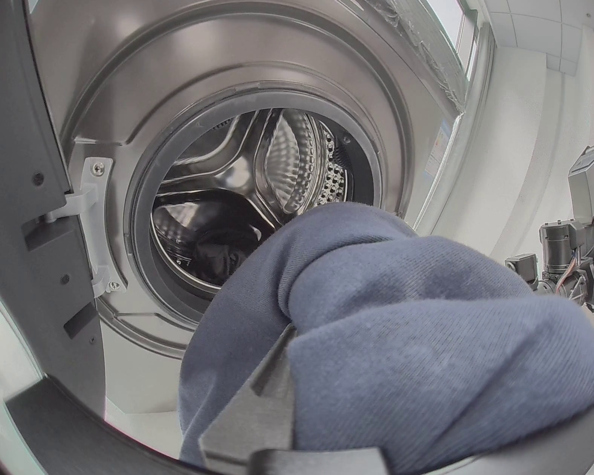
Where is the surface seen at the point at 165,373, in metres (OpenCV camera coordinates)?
(-0.212, 0.221, 0.246)

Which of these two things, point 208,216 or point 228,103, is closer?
point 228,103

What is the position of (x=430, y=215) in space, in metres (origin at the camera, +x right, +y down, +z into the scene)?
(1.408, -0.211, 1.784)

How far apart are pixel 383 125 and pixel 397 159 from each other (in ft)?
0.210

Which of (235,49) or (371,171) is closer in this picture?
(235,49)

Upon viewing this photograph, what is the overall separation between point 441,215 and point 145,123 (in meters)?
2.415

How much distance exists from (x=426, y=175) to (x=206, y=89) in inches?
14.05

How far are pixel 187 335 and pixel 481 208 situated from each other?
8.470 feet

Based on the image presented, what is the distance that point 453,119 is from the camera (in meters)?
0.260

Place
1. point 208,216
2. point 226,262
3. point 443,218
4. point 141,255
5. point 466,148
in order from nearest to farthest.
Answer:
point 141,255, point 226,262, point 208,216, point 466,148, point 443,218

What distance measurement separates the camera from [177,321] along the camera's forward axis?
212 mm

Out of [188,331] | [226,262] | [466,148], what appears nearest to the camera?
[188,331]

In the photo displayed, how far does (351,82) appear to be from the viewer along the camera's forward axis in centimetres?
15.8

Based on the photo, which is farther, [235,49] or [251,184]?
[251,184]

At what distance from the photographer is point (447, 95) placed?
21.2 cm

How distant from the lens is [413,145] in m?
0.241

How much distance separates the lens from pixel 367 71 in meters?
0.155

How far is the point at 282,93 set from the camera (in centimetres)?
13.5

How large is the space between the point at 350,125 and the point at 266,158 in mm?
301

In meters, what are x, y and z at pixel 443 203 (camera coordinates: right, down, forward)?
(1.535, -0.336, 1.696)

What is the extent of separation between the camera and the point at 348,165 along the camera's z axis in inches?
10.35

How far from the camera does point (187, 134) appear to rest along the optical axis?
0.123 meters

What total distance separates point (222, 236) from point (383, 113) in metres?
0.396
